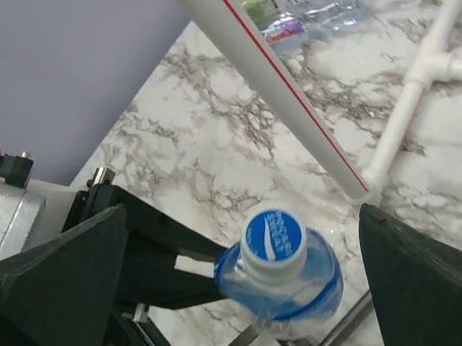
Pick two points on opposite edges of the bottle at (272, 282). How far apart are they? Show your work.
Real size ≈ 5.6 cm
Edge pixels: (246, 307), (322, 237)
Apparent size = √((322 - 246)² + (307 - 237)²) = 103 px
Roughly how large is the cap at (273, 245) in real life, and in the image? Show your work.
Real size ≈ 3.2 cm
Edge pixels: (273, 208), (273, 279)
Apparent size = 279 - 208 = 71 px
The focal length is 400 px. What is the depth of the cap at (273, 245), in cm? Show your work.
Distance = focal length · real size / apparent size = 400 · 3.2 / 71 = 18.0 cm
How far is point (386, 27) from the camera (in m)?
0.566
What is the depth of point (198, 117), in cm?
67.9
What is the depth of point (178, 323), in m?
0.532
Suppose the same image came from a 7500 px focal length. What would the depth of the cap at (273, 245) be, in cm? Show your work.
Distance = focal length · real size / apparent size = 7500 · 3.2 / 71 = 338.0 cm
